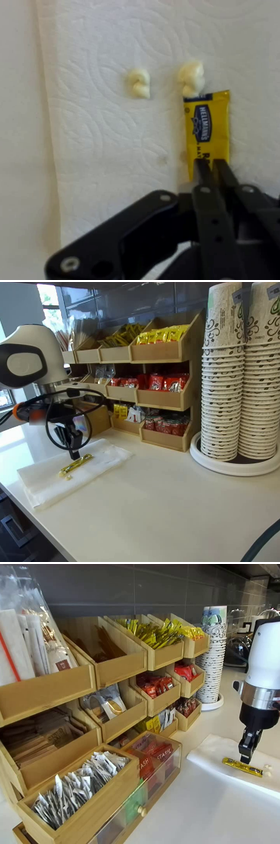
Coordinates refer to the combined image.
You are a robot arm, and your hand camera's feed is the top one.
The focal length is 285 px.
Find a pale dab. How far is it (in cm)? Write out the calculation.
Position in the image: (192, 79)
Edges: (189, 61), (192, 97)
Span in the image = √((192 - 189)² + (97 - 61)²) = 36 px
Physical span ≈ 2.2 cm
Depth = focal length × physical span / span in the image = 285 × 2.2 / 36 = 17.4 cm
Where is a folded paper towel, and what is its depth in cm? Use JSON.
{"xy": [111, 175], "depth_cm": 20.1}
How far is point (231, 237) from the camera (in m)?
0.090
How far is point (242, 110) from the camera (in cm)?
17.7
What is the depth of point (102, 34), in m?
0.168
